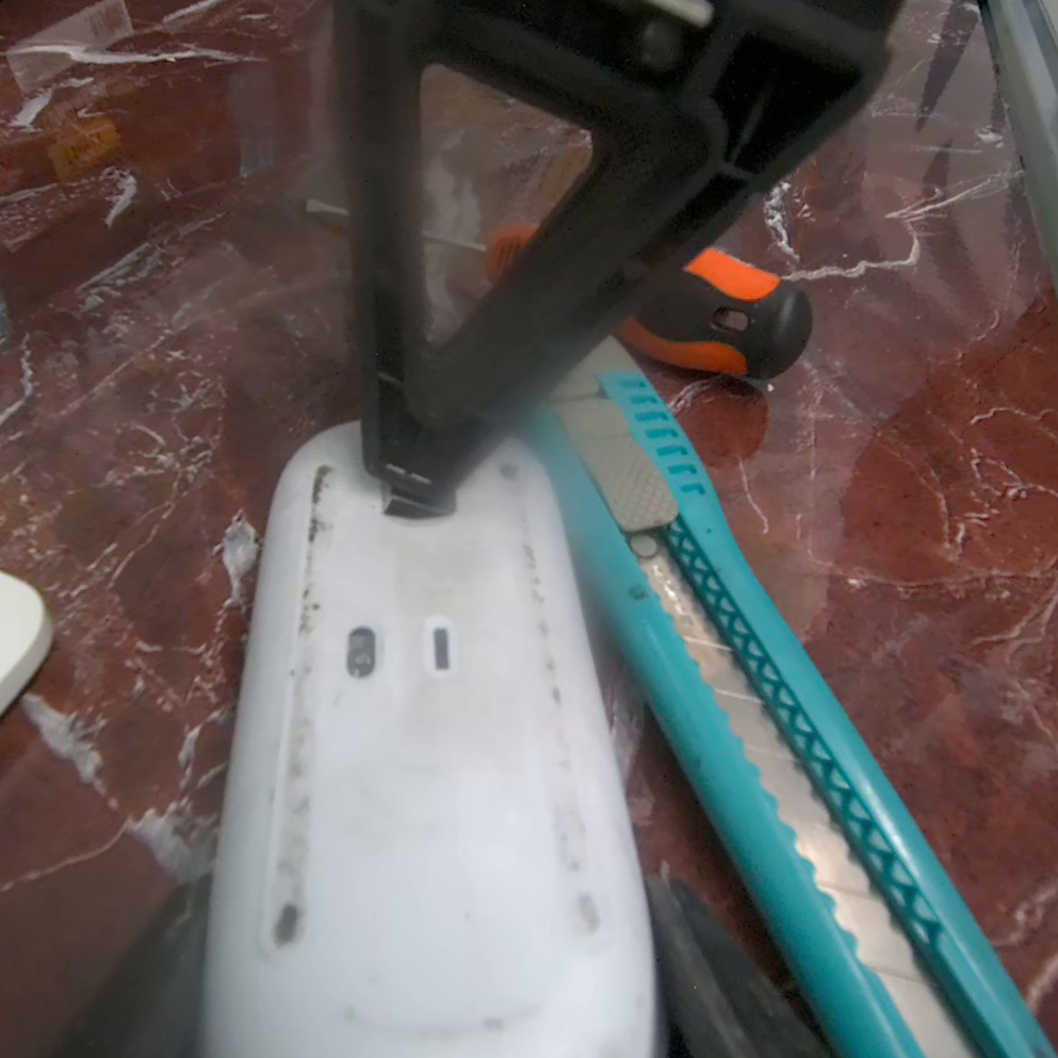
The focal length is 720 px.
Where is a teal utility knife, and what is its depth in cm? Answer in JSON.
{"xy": [936, 1037], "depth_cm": 9.0}
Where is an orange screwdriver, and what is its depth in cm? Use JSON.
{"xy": [722, 318], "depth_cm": 17.0}
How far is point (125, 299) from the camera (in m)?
0.203
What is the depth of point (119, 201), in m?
0.239
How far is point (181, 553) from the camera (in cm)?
14.6
